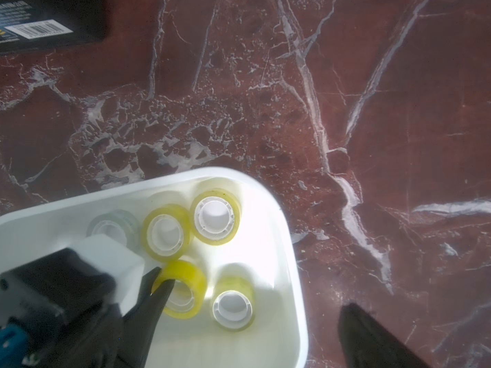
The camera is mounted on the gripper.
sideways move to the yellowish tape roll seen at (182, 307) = left: 0.043 m
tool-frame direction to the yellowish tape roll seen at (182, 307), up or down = down
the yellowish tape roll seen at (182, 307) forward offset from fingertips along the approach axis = 0.080 m
